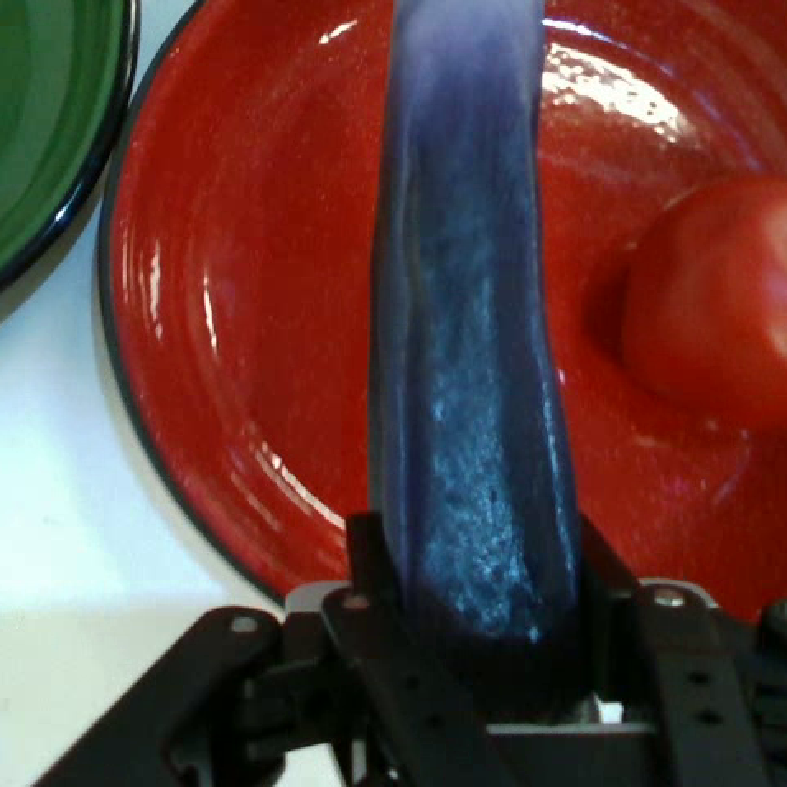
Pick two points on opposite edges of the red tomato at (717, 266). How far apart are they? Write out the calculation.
Actual size ≈ 6.3 cm
Edge pixels: (717, 181), (717, 415)
Size in the image = 415 − 181 = 234 px
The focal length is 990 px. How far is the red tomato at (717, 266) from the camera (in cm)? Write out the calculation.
Depth = focal length × actual size ÷ size in the image = 990 × 6.3 ÷ 234 = 26.7 cm
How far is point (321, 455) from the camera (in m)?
0.30
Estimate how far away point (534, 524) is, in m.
0.15
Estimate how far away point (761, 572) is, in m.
0.30
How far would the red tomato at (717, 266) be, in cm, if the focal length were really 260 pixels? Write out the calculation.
Depth = focal length × actual size ÷ size in the image = 260 × 6.3 ÷ 234 = 7.0 cm
